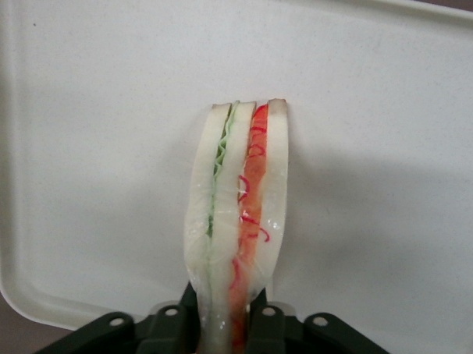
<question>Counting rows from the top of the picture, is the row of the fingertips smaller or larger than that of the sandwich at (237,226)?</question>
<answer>larger</answer>
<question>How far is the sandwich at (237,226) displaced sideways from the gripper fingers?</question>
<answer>0.6 cm right</answer>
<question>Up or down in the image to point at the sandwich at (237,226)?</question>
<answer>up</answer>
